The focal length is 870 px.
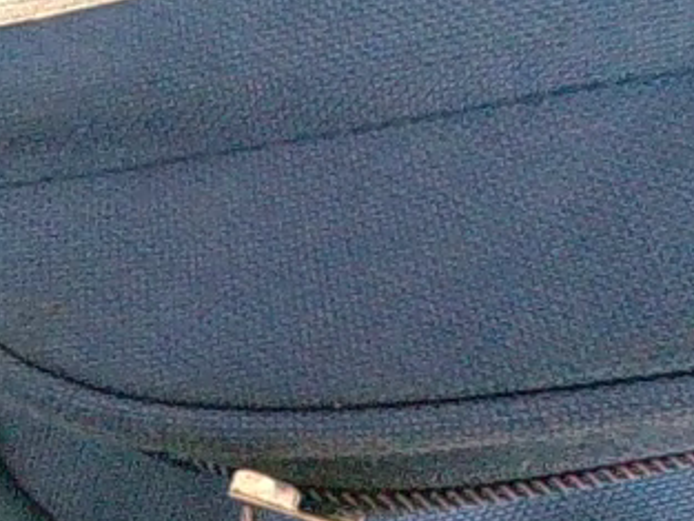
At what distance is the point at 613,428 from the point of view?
8.0 centimetres

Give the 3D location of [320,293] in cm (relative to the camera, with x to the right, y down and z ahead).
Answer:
(-0.3, 0.3, 8.4)

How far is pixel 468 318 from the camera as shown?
3.21 inches

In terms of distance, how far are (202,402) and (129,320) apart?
0.038ft

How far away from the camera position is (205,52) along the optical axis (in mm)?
87

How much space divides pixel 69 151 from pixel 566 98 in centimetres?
5.0

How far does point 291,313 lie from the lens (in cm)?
8.3

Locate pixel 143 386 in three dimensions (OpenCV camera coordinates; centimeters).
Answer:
(-2.0, 1.2, 8.2)

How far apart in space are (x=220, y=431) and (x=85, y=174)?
3.1 cm

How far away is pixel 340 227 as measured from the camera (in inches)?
3.34

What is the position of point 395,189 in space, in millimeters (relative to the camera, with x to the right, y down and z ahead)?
(5, -7, 86)

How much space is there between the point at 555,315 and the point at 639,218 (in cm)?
1.3

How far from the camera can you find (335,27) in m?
0.087

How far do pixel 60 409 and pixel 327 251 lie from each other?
30 mm

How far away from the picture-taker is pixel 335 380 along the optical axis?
0.081 meters

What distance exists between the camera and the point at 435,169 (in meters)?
0.086

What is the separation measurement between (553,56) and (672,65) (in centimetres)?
1.2

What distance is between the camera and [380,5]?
87 millimetres
